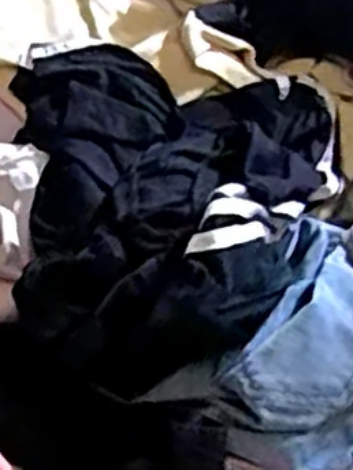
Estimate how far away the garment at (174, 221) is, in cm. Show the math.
Edges: (124, 47), (126, 399)
Actual size ≈ 24.3 cm
Size in the image = √((126 − 124)² + (399 − 47)²) = 352 px
Focal length ≈ 890 px
Distance from the camera = focal length × actual size / size in the image = 890 × 24.3 / 352 = 61.4 cm
